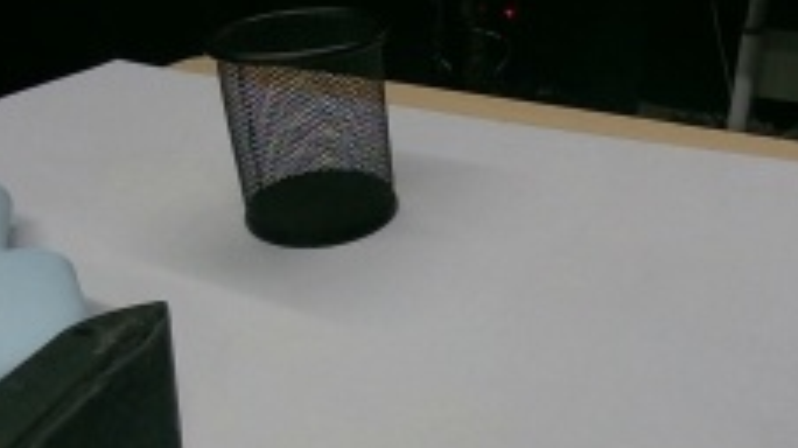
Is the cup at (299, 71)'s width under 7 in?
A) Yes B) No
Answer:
A
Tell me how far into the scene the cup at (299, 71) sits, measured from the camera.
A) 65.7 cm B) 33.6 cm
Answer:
B
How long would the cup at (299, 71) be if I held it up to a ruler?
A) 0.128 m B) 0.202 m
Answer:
A
